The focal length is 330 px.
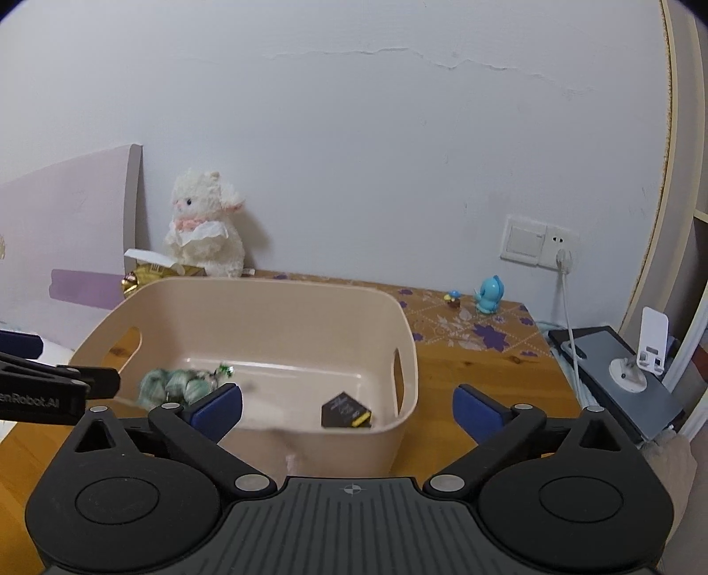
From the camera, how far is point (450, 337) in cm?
49.2

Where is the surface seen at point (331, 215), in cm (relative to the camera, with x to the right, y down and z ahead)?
(-3.5, -17.6, 59.6)

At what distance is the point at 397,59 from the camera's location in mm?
443

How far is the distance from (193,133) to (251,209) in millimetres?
208

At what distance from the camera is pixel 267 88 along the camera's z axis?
0.489 meters

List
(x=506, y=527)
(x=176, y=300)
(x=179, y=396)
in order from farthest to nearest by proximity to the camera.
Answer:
(x=176, y=300)
(x=179, y=396)
(x=506, y=527)

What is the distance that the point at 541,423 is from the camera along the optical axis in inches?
3.09

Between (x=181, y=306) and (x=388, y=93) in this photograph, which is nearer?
(x=181, y=306)

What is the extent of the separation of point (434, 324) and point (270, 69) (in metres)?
0.540

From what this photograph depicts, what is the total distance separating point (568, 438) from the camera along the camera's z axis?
66 mm

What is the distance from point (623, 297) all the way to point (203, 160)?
97.3 cm

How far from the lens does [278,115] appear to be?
0.514 m

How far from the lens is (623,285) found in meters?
0.568

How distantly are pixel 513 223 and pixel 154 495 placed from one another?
0.643 m

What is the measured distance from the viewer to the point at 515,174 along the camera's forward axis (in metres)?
0.512

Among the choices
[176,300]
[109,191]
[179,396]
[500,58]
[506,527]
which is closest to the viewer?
[506,527]

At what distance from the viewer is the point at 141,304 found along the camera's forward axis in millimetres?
319

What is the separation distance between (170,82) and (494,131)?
2.103ft

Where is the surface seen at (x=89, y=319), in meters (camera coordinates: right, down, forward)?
(-0.670, 0.023, 0.654)

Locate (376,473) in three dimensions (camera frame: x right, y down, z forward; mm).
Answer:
(19, 119, 220)

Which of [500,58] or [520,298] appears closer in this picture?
[500,58]

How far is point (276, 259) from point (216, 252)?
143 mm

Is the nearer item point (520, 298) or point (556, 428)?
point (556, 428)
